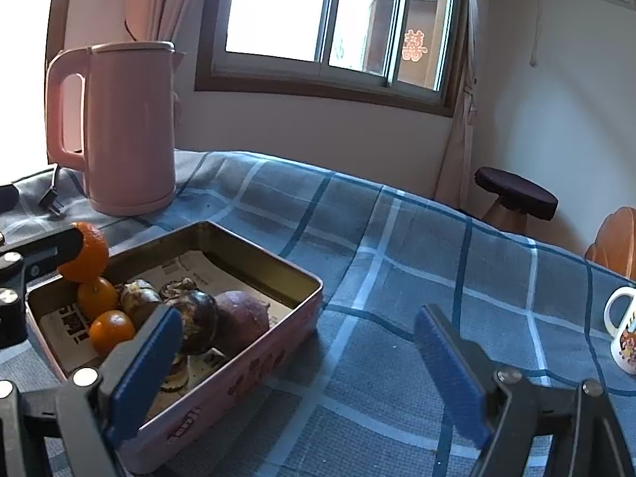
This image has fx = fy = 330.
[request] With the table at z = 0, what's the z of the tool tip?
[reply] about 112 mm
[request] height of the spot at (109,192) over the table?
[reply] about 20 mm
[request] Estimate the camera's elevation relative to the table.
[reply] about 204 mm
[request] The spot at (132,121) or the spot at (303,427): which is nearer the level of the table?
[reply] the spot at (303,427)
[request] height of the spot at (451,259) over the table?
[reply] about 17 mm
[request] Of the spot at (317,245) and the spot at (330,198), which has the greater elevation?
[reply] the spot at (330,198)
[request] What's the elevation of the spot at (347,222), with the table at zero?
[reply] about 18 mm
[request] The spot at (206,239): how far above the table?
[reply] about 18 mm
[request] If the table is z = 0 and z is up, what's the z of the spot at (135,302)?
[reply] about 27 mm
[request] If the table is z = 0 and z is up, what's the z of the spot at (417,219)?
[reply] about 39 mm
